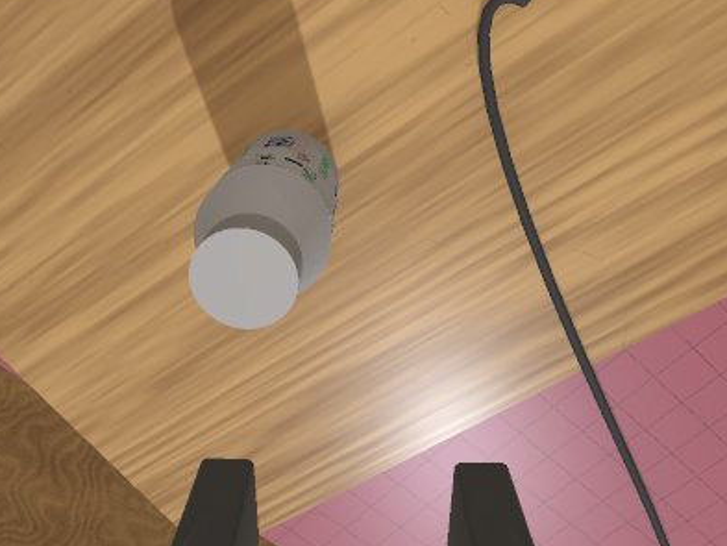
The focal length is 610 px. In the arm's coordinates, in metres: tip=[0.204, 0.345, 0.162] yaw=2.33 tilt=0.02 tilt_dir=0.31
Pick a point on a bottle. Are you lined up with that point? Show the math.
Bottle: at (265, 230)
Where the gripper would land: (360, 208)
Error right in the image ≈ -0.025 m
Error up in the image ≈ 0.025 m, ignoring height (the point only appears below the landing spot because of the viewpoint)
Image right, in the arm's axes = (cos(yaw), sin(yaw)) = (cos(2.33), sin(2.33)) = (-0.688, 0.725)
Image up, in the arm's axes = (-sin(yaw), cos(yaw)) = (-0.725, -0.688)
Move = error right · image right + error up · image up = -0.025 · (-0.688, 0.725) + 0.025 · (-0.725, -0.688) = (-0.001, -0.035) m
Target = tip + move = (0.204, 0.345) + (-0.001, -0.035) = (0.203, 0.310) m
Distance to move = √((-0.001)² + (-0.035)²) = 0.035 m
Lined up (within 0.02 m)? 0.035 ≥ 0.02, so no
